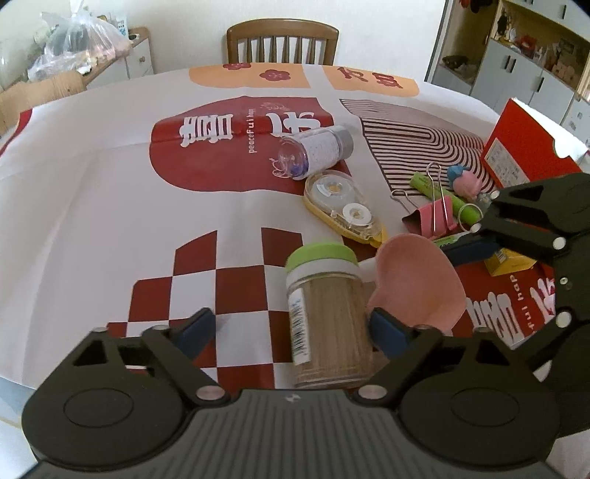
distance camera the surface at (260, 331)
A rough figure will do.
Answer:
around 0.16m
What's the depth to the surface at (371, 137)? A rough figure will do.
Answer:
around 0.31m
What depth does the camera see the surface at (132, 253) at? A rough figure will do.
Answer:
around 0.19m
How far away does the surface at (430, 278) sit from the point where this was shot? A rough figure will do.
Answer:
around 0.15m
Give the 3D distance separating the surface at (132, 253) and the surface at (260, 331). A rough figure will do.
Answer:
around 0.12m
how far away is the surface at (257, 130) from the camera in this shot
A rough figure will do.
Answer:
around 0.29m
